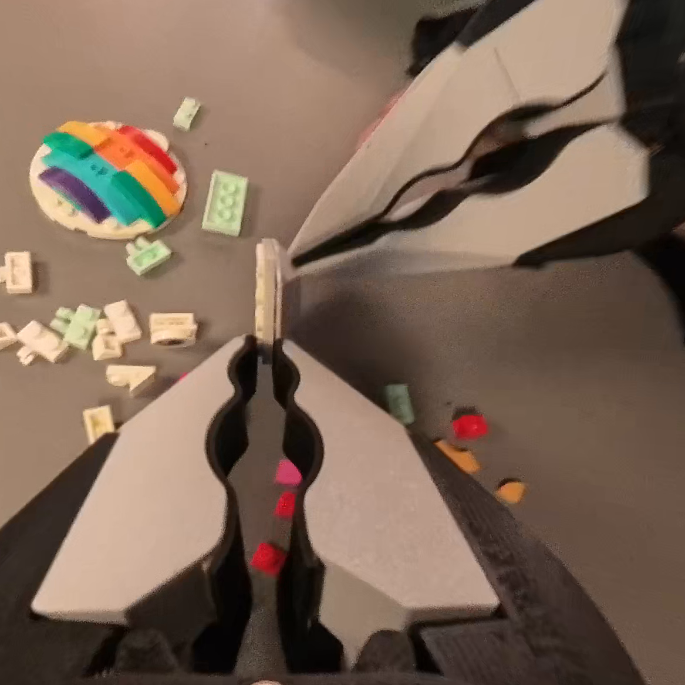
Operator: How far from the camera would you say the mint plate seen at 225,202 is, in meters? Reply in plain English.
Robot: Roughly 0.215 m.
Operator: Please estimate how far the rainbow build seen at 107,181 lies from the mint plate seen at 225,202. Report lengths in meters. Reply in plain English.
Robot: 0.050 m or so.
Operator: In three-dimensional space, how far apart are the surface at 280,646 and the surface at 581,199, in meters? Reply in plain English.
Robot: About 0.161 m.
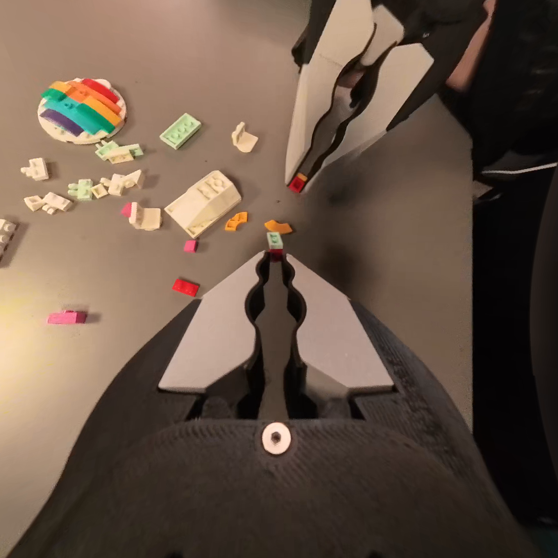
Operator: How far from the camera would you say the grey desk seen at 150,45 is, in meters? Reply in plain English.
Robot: Roughly 0.218 m.
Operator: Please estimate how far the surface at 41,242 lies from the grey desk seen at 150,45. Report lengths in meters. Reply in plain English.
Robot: 0.205 m or so.
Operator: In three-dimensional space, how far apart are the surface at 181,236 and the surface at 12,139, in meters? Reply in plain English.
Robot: About 0.151 m.
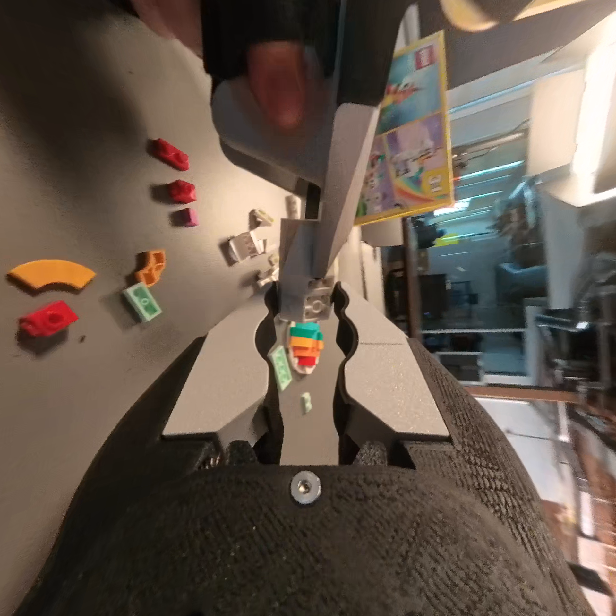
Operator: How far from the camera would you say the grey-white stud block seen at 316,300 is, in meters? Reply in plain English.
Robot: Roughly 0.129 m.
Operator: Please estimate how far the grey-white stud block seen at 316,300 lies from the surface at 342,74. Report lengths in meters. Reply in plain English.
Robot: 0.085 m or so.
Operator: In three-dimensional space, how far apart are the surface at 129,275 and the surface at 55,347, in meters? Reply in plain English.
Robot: About 0.038 m.
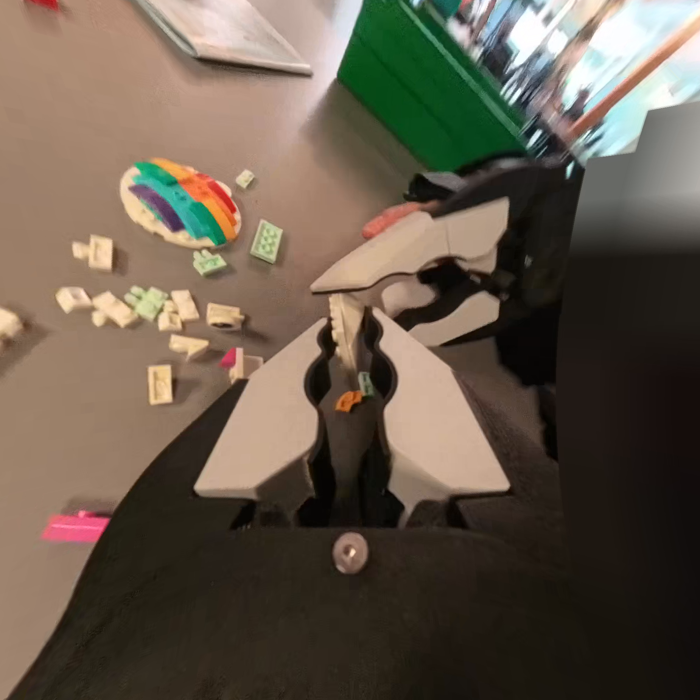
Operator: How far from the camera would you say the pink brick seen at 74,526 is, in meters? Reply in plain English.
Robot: Roughly 0.101 m.
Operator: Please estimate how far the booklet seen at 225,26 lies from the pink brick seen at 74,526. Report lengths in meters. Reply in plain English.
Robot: 0.427 m or so.
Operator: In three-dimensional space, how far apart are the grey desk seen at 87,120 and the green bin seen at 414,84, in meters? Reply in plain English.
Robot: About 0.375 m.
